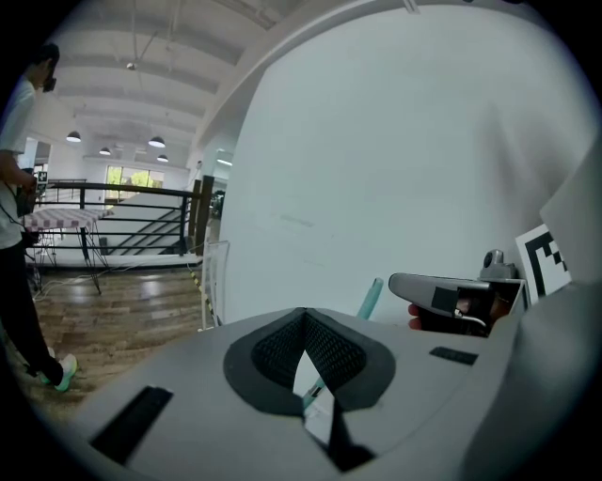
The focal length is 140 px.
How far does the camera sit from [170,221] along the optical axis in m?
1.706

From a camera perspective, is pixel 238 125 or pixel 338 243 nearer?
pixel 338 243

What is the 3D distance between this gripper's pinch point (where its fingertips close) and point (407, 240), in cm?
22.7

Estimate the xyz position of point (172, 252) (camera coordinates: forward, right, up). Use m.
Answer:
(1.796, -2.064, -0.206)

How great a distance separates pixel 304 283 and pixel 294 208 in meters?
0.225

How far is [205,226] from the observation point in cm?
171.5

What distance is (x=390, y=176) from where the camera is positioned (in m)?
0.247

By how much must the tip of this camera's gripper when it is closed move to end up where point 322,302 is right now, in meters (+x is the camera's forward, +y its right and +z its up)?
(0.239, 0.044, -0.112)

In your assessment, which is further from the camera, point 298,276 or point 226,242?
point 226,242

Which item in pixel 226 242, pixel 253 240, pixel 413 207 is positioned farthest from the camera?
pixel 226 242

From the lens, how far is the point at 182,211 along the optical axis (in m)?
1.528

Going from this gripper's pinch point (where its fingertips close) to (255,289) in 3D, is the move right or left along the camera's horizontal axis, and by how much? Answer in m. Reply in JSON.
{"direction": "left", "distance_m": 0.206}

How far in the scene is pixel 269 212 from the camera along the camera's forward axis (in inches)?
20.11

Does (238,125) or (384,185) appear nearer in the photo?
(384,185)

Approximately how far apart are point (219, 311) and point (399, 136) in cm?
135.1

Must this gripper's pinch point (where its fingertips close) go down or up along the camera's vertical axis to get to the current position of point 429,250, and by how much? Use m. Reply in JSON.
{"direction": "up", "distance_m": 0.034}

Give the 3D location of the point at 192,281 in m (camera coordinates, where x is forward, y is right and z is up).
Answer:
(1.416, -1.313, -0.505)

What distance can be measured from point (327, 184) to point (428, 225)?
0.245 m

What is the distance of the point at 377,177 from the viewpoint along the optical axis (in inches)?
10.45

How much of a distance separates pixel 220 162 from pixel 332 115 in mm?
4989

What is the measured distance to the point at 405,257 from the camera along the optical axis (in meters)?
0.229

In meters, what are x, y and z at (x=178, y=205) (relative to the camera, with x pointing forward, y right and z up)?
(1.673, -1.826, 0.504)

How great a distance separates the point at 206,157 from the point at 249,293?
4529mm

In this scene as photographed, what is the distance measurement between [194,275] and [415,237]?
205.4 centimetres

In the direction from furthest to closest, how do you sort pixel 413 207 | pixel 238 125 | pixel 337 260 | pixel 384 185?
pixel 238 125, pixel 337 260, pixel 384 185, pixel 413 207

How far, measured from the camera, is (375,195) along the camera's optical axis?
0.883 feet

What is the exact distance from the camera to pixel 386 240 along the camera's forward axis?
0.838ft
